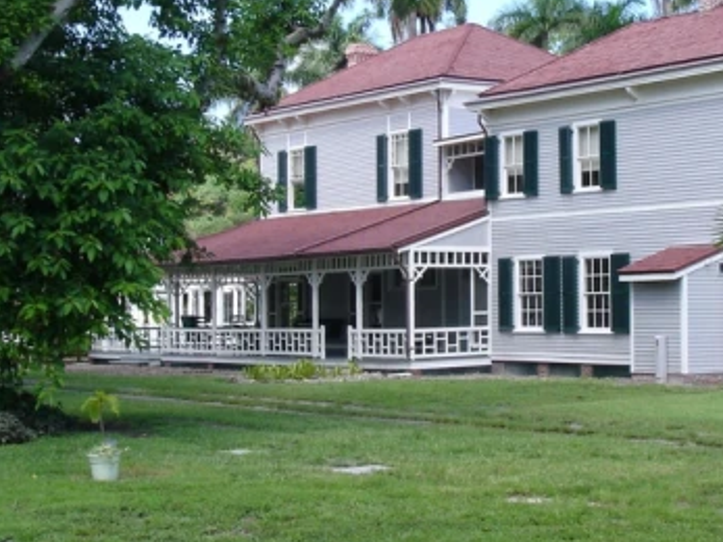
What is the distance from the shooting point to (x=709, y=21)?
90.2ft

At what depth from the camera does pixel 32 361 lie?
1598 centimetres

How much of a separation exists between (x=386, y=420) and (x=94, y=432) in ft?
12.9

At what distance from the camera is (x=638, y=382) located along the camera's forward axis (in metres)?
25.0

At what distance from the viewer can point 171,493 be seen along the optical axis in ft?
36.7

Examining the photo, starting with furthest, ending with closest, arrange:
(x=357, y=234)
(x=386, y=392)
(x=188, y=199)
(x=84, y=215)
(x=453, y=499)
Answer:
(x=357, y=234), (x=386, y=392), (x=188, y=199), (x=84, y=215), (x=453, y=499)

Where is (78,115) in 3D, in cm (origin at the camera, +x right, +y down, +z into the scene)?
(-332, -183, 1705)

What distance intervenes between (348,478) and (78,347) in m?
4.93

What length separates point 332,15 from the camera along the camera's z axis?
2048 centimetres

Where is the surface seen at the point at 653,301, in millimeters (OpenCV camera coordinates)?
(5279, 549, 25702)

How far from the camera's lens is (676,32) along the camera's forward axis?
28.0 meters

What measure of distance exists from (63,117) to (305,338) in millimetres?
15852

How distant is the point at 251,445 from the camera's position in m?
15.1

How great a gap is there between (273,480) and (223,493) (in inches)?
35.9

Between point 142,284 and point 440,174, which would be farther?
point 440,174

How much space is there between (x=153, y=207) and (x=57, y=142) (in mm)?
1237

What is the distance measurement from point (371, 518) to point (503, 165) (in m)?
21.0

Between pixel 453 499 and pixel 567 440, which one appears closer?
pixel 453 499

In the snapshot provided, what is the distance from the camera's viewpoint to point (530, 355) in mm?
28940

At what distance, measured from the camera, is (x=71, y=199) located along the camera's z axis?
607 inches

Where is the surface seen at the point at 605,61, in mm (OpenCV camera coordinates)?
(4847, -4165, 28169)

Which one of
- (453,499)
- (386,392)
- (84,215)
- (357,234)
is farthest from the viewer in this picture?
(357,234)
